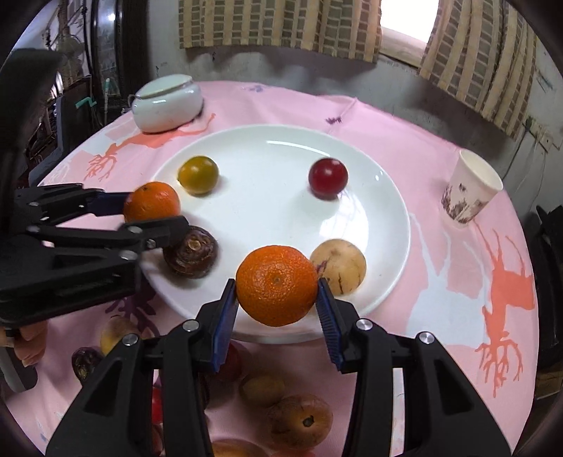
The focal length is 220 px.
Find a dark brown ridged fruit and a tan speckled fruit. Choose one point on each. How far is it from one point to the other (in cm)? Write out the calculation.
Dark brown ridged fruit: pixel (191, 251), depth ~ 14.9 cm
Tan speckled fruit: pixel (339, 266), depth ~ 13.8 cm
Offset in the image plane ~ 10.4 cm
Depth offset = 14.9 - 13.8 = 1.1 cm
Total distance = sqrt(offset in the image plane**2 + depth offset**2) = sqrt(10.4**2 + 1.1**2) = 10.5 cm
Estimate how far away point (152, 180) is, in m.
0.19
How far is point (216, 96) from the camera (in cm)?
38.5
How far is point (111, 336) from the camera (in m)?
0.10
